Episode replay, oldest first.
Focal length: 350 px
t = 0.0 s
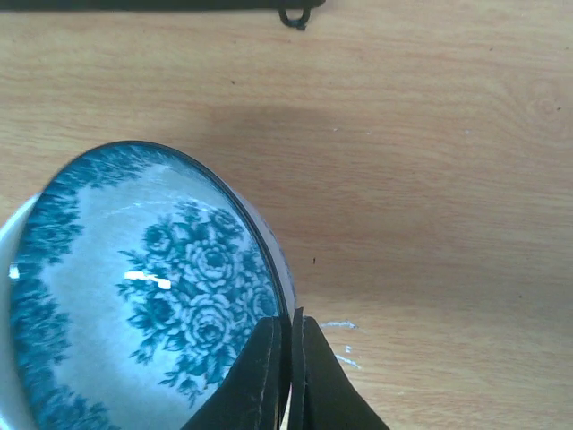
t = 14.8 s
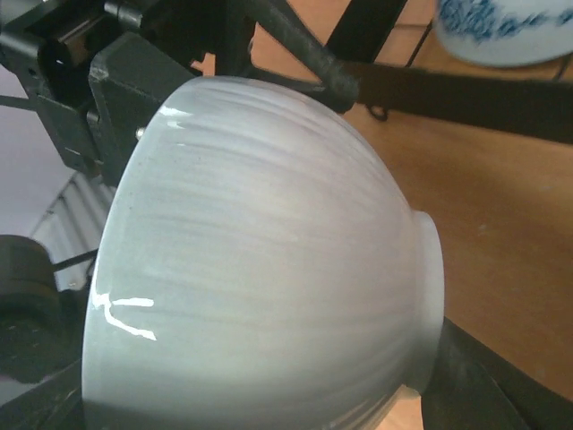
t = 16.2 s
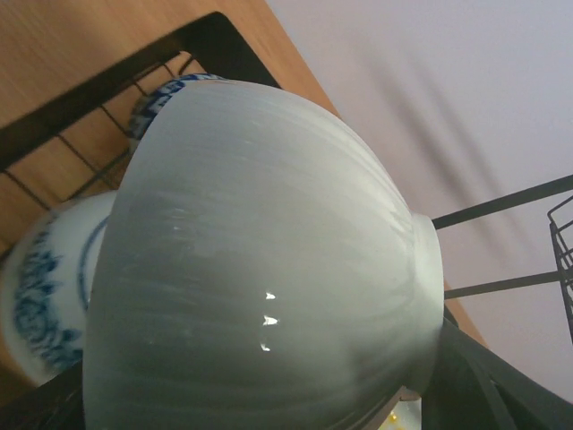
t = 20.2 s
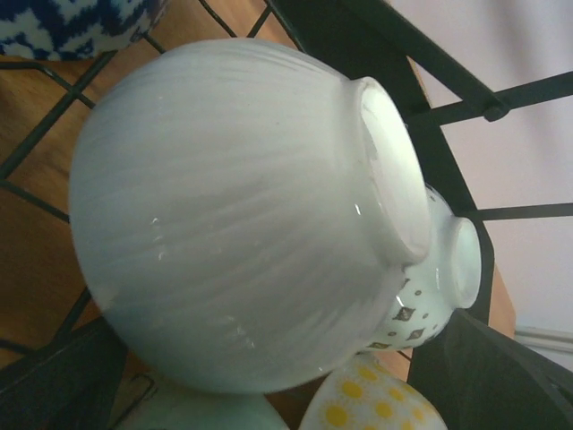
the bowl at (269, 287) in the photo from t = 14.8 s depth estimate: 6.2 centimeters
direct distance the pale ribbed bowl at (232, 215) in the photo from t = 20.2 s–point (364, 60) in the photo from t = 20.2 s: 13.9 centimeters
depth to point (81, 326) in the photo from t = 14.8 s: 26.9 centimeters
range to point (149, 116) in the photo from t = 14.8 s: 11.2 centimeters
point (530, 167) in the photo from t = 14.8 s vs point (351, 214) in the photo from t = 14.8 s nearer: point (351, 214) in the photo from t = 14.8 s
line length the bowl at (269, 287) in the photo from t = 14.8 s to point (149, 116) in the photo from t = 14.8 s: 7.8 centimeters
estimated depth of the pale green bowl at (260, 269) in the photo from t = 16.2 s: 6.5 centimeters
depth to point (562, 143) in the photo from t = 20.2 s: 36.6 centimeters
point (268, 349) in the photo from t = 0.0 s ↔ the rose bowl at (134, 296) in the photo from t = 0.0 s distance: 10.8 centimeters
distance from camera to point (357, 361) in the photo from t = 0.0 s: 19.3 centimeters
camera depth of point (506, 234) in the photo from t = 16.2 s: 49.5 centimeters
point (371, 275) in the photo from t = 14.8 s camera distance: 7.1 centimeters
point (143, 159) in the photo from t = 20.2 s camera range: 7.3 centimeters
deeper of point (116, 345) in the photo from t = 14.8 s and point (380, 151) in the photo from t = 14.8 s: point (380, 151) in the photo from t = 14.8 s
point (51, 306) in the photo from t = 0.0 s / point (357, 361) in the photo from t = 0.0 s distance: 15.1 centimeters
